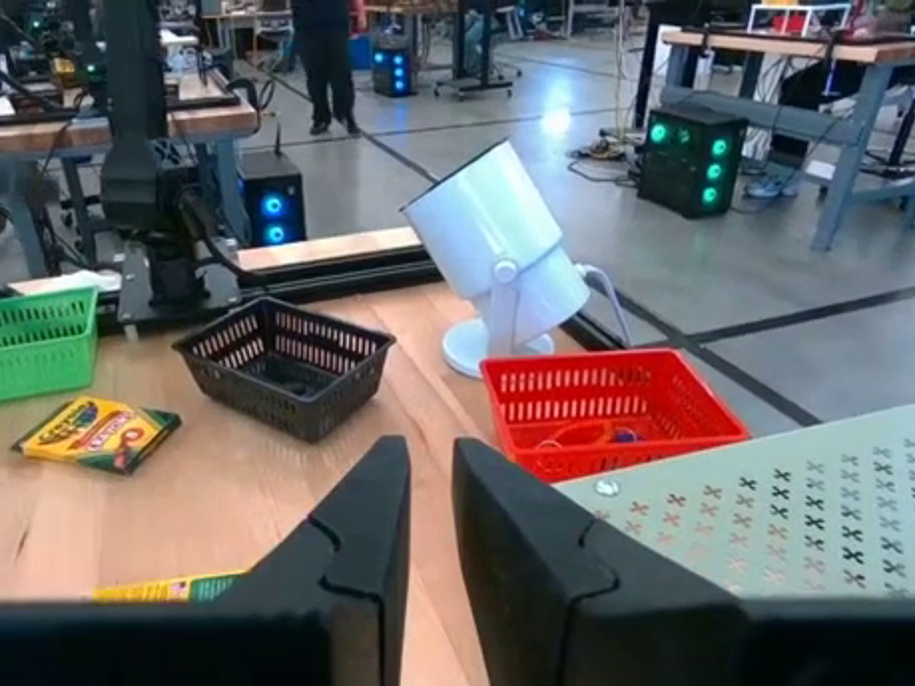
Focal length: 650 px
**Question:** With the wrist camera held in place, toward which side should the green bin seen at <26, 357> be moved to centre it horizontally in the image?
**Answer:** Right.

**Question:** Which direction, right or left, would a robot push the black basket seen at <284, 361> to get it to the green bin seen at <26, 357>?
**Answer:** Left.

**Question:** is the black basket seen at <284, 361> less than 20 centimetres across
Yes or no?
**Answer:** Yes.

